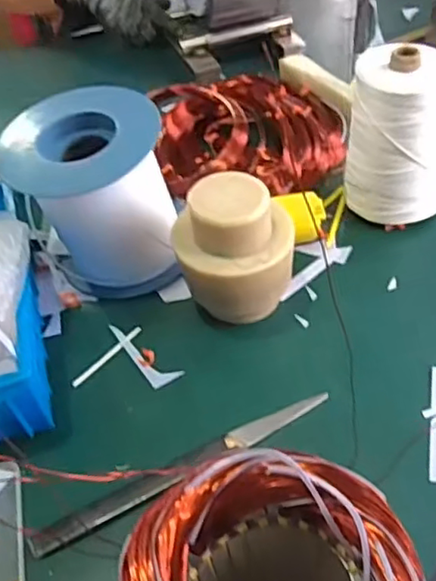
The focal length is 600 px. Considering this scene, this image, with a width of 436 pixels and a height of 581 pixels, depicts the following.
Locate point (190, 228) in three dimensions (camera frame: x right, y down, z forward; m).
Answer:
(-0.020, -0.051, 0.553)

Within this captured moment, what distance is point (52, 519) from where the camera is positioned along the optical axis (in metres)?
0.485

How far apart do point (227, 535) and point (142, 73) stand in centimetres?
88.4

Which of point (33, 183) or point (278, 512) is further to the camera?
point (33, 183)

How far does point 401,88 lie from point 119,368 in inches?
15.23

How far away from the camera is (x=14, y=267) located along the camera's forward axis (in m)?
0.550

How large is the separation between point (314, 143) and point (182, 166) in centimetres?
17.5

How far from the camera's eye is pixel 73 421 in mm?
556

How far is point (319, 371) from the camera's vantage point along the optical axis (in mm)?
562

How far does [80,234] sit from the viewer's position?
2.137ft

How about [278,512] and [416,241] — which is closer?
[278,512]

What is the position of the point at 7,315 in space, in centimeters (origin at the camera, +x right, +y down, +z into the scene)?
(-16.7, 2.5, 52.9)

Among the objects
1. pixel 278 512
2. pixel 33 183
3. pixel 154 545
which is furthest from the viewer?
pixel 33 183

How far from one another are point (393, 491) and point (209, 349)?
9.07 inches

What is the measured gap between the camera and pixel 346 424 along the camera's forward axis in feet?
1.690

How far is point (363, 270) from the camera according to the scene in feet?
2.138

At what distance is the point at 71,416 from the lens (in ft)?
1.837

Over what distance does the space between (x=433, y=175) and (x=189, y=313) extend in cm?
31.0

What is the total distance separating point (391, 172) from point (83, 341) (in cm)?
36.0

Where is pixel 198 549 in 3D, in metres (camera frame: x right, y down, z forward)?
(-0.010, 0.135, 0.300)

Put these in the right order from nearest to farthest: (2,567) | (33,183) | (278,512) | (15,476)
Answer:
(278,512) < (2,567) < (15,476) < (33,183)

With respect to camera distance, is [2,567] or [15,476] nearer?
[2,567]

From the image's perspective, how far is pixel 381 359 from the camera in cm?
55.9
